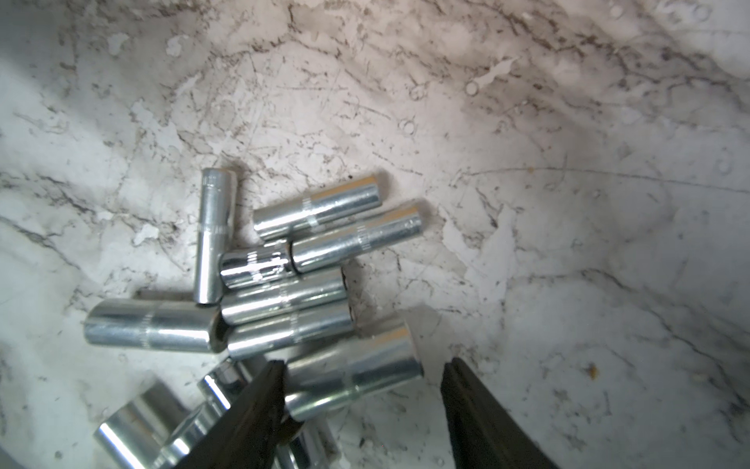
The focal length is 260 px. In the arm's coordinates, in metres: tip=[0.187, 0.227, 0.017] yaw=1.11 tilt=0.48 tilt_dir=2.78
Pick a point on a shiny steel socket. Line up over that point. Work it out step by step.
Shiny steel socket: pixel (178, 326)
Going straight down, the gripper lands at: (368, 378)
Error right in the picture ≈ -0.067 m
Error up in the picture ≈ 0.017 m
Picture right, in the arm's axes = (cos(yaw), sin(yaw)) = (cos(1.11), sin(1.11)) = (0.445, 0.896)
Picture up, in the arm's axes = (-sin(yaw), cos(yaw)) = (-0.896, 0.445)
Move = error right · picture right + error up · picture up = -0.067 · (0.445, 0.896) + 0.017 · (-0.896, 0.445) = (-0.045, -0.052) m
New position = tip + move = (0.187, 0.227) + (-0.045, -0.052) = (0.142, 0.175) m
Length of the move = √((-0.045)² + (-0.052)²) = 0.069 m
Already lined up (within 0.02 m)? 0.069 ≥ 0.02, so no
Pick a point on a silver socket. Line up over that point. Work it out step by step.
Silver socket: pixel (295, 215)
Going straight down, the gripper lands at: (368, 378)
Error right in the picture ≈ -0.028 m
Error up in the picture ≈ 0.054 m
Picture right, in the arm's axes = (cos(yaw), sin(yaw)) = (cos(1.11), sin(1.11)) = (0.445, 0.896)
Picture up, in the arm's axes = (-sin(yaw), cos(yaw)) = (-0.896, 0.445)
Move = error right · picture right + error up · picture up = -0.028 · (0.445, 0.896) + 0.054 · (-0.896, 0.445) = (-0.061, -0.001) m
New position = tip + move = (0.187, 0.227) + (-0.061, -0.001) = (0.126, 0.226) m
Length of the move = √((-0.061)² + (-0.001)²) = 0.061 m
Already lined up (within 0.02 m)? 0.061 ≥ 0.02, so no
